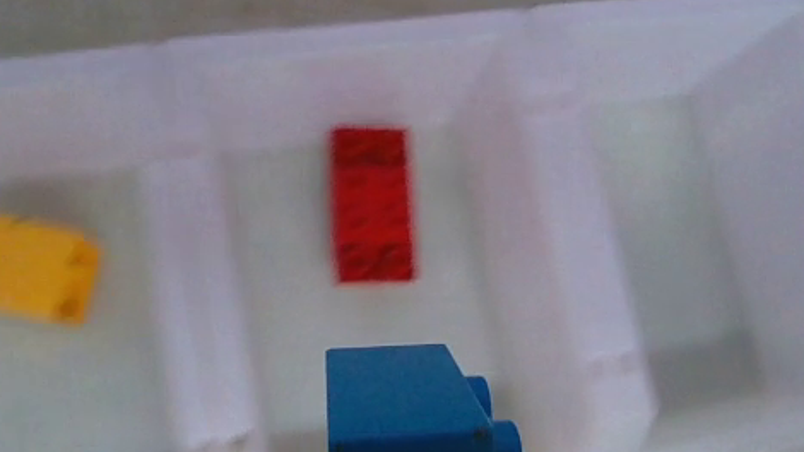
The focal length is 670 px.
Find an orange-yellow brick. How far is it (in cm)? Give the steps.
Position in the image: (19, 267)
Endpoints: (9, 313), (26, 219)
Size in pixels = sqrt((26 - 9)**2 + (313 - 219)**2) = 96 px
Actual size ~ 3.3 cm
Distance from the camera = focal length * actual size / size in pixels = 670 * 3.3 / 96 = 23.0 cm
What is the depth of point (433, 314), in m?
0.28
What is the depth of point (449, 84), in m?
0.25
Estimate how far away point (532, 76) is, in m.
0.23
